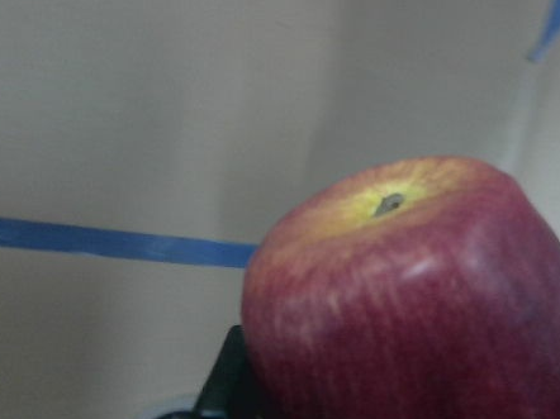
the apple at <414, 304> depth (from camera): 114 millimetres
fingertip centering move for the apple at <414, 304>: Left 3 millimetres, up 29 millimetres
